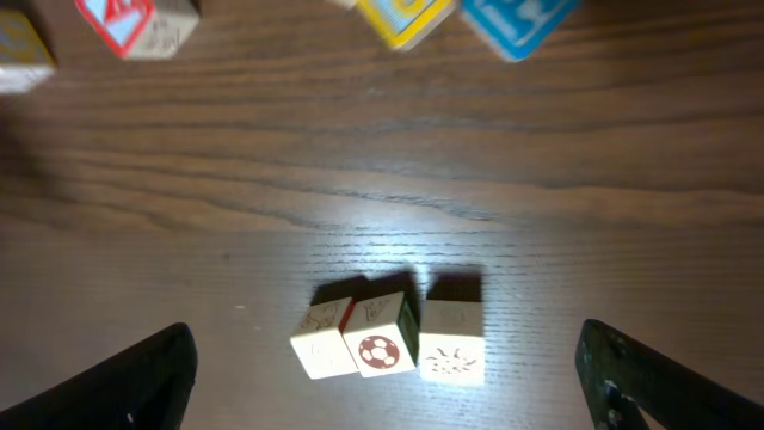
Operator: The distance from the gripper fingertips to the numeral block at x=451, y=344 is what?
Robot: 4.0 inches.
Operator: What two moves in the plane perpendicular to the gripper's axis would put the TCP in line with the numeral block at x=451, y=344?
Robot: Right: 1.4 inches / down: 2.5 inches.
